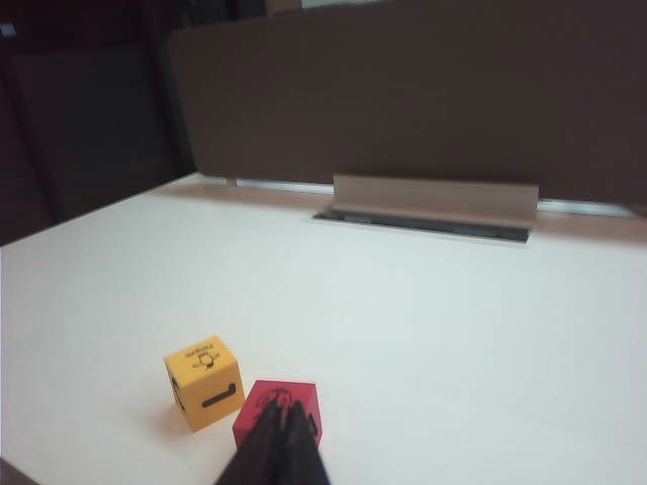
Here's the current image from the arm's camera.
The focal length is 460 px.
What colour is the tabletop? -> The tabletop is white.
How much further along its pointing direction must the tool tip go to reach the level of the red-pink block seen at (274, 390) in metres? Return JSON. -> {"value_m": 0.181}
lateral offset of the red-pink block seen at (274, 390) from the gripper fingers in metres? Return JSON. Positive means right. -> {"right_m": -0.037}
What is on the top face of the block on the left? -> A dark printed drawing with lettering
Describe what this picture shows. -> Two small blocks sit near each other on a table, with a dark gripper reaching in from the bottom and a dark panel standing behind the table.
